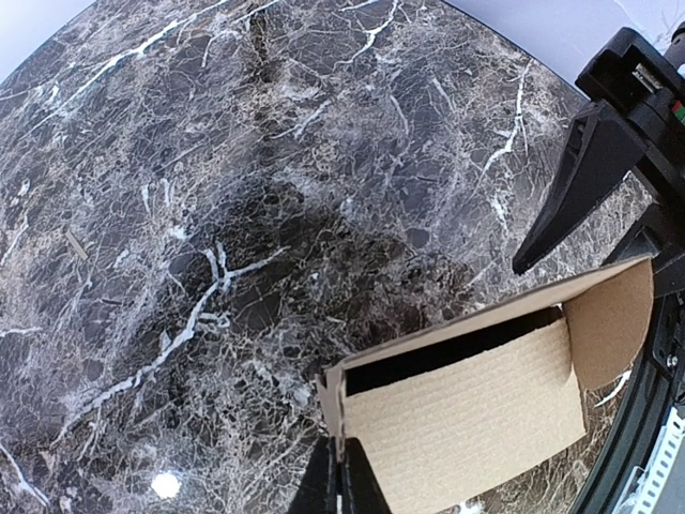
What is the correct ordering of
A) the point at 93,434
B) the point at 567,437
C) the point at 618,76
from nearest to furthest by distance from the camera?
1. the point at 618,76
2. the point at 567,437
3. the point at 93,434

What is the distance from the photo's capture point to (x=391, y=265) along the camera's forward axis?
251 millimetres

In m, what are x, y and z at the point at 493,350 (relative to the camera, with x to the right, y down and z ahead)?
(0.062, 0.035, 0.130)

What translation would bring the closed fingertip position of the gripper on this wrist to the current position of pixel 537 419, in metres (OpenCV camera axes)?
(0.081, 0.011, 0.031)

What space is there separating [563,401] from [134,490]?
25.7 centimetres

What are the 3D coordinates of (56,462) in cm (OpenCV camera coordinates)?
(-19.9, 14.6, 18.3)

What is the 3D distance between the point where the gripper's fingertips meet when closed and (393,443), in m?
0.036

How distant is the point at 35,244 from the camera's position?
0.224 metres

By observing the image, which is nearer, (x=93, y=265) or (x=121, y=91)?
(x=93, y=265)

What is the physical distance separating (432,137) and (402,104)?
0.130ft

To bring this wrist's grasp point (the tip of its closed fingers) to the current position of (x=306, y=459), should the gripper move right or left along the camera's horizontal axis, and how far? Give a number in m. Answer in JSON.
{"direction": "left", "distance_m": 0.019}

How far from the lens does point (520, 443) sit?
0.398 feet

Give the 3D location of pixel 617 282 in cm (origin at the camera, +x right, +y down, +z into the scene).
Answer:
(10.2, 0.8, 10.4)

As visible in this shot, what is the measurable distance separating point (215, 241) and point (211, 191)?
0.039 m

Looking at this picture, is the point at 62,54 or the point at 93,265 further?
the point at 62,54

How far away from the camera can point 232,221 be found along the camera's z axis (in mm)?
247

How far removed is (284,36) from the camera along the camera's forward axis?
0.994ft

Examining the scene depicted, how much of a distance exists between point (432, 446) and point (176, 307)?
18.0 cm

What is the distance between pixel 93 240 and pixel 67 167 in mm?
78

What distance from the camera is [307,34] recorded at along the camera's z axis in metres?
0.307

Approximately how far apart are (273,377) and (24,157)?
0.295 meters

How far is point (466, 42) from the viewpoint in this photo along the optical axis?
33.1cm

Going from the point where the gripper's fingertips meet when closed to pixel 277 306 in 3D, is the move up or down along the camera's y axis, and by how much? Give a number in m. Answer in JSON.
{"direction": "up", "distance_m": 0.023}

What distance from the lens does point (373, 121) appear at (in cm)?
28.3

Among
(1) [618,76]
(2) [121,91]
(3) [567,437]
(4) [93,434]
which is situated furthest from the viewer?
(2) [121,91]

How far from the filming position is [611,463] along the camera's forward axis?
222mm

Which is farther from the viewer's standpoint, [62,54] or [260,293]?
[62,54]
